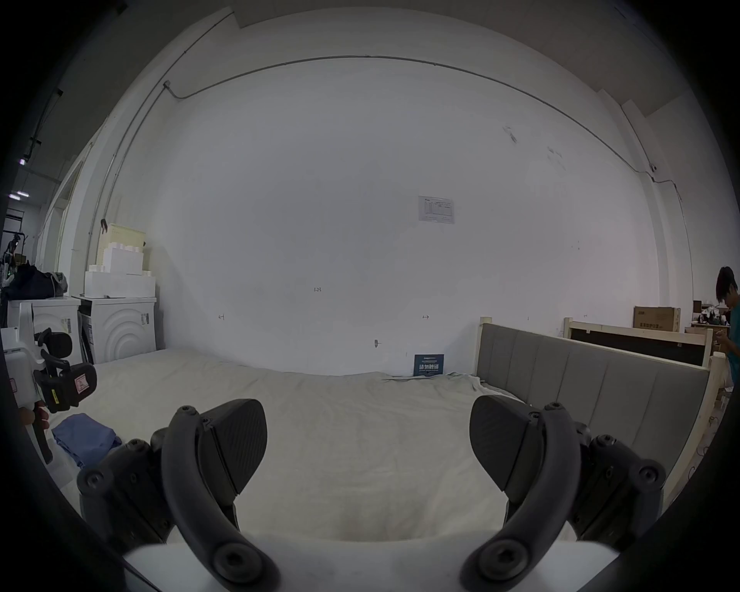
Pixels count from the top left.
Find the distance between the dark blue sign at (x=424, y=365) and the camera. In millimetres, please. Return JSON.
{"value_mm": 1206}
